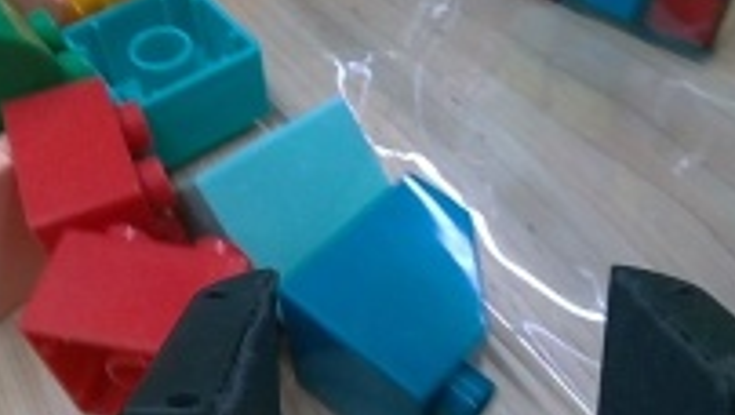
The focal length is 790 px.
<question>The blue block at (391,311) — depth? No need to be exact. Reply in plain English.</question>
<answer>The blue block at (391,311) appears at a camera distance of 11 centimetres.</answer>
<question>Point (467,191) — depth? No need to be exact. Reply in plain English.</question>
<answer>Point (467,191) appears at a camera distance of 17 centimetres.</answer>
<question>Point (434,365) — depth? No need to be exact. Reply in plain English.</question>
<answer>Point (434,365) appears at a camera distance of 12 centimetres.</answer>
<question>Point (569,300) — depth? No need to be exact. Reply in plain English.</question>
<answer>Point (569,300) appears at a camera distance of 16 centimetres.</answer>
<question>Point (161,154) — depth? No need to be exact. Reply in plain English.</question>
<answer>Point (161,154) appears at a camera distance of 17 centimetres.</answer>
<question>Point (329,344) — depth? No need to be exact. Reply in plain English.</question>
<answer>Point (329,344) appears at a camera distance of 11 centimetres.</answer>
